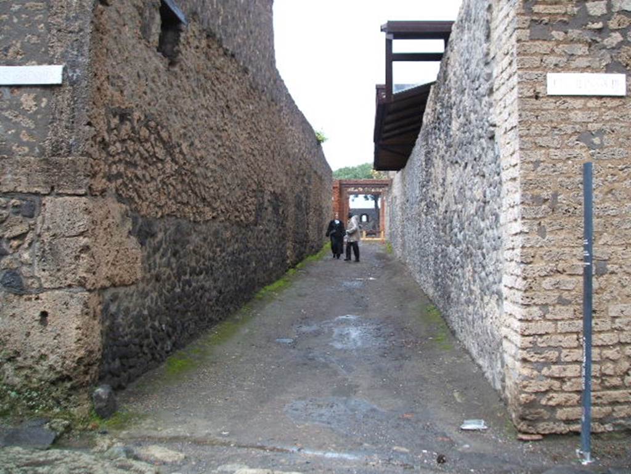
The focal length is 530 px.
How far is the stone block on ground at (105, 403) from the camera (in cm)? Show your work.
Edges: (104, 384), (104, 418)
True span ≈ 25.4 cm
Span in the image = 418 - 384 = 34 px
Depth = focal length * true span / span in the image = 530 * 25.4 / 34 = 395.9 cm
